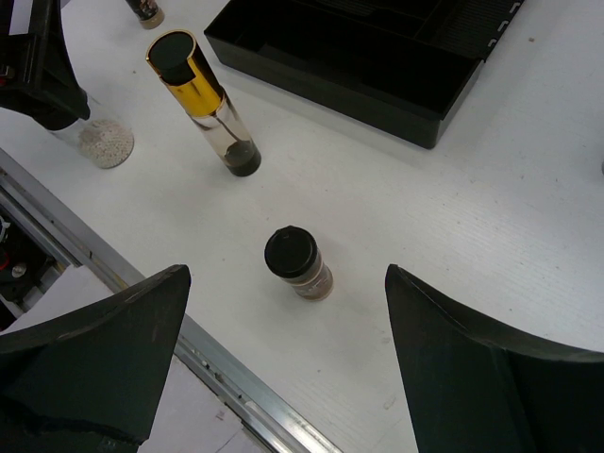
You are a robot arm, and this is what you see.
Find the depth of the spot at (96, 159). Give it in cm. 47.1 cm
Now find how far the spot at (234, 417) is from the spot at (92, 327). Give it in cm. 30.0 cm
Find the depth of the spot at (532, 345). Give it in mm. 71 mm
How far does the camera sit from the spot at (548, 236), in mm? 343 mm
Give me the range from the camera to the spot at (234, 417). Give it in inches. 13.5 in
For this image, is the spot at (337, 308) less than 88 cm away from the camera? yes
